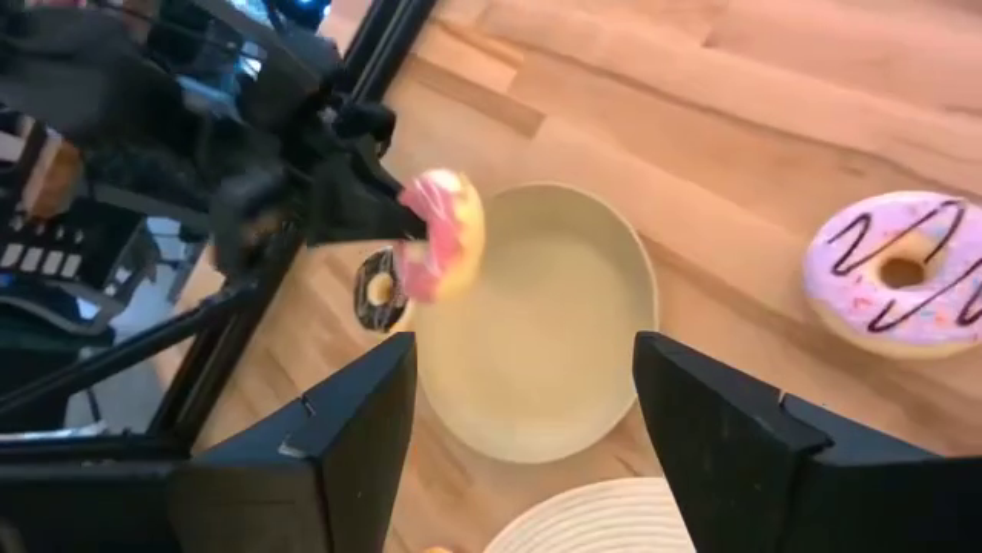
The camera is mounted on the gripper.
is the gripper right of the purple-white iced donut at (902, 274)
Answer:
No.
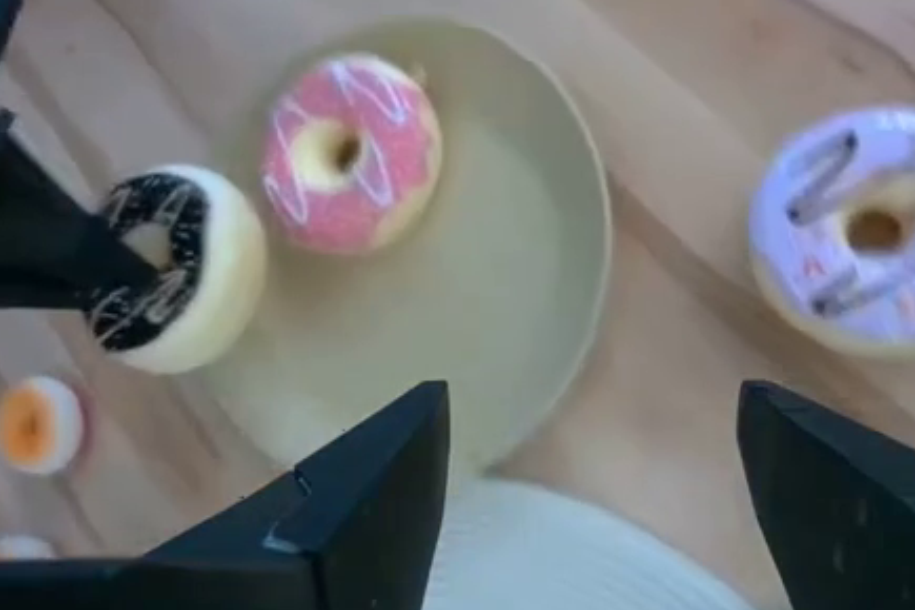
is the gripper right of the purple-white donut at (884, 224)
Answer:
No.
